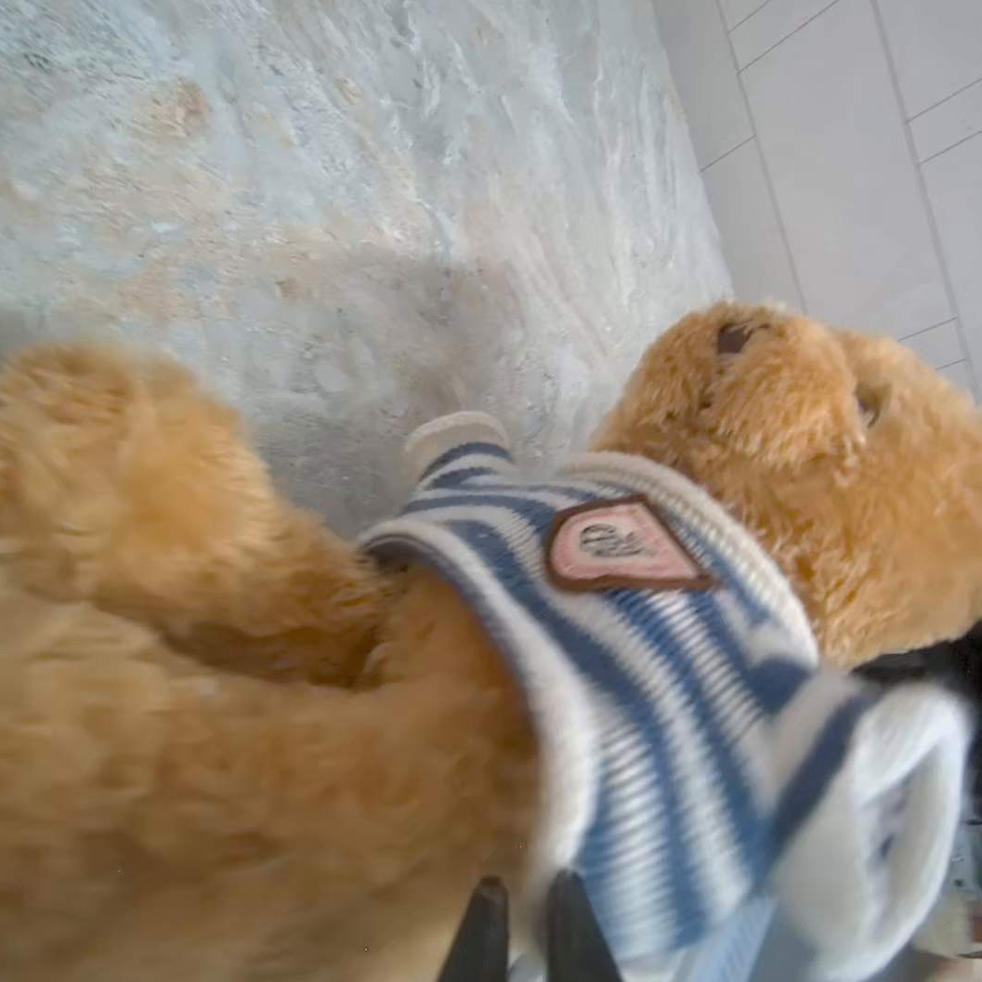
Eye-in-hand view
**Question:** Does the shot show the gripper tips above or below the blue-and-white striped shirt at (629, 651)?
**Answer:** below

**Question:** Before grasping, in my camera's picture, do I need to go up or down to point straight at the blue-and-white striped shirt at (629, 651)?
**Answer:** up

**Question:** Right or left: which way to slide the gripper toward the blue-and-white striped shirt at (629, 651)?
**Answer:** right

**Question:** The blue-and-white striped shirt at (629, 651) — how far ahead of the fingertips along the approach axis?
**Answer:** 3.6 centimetres

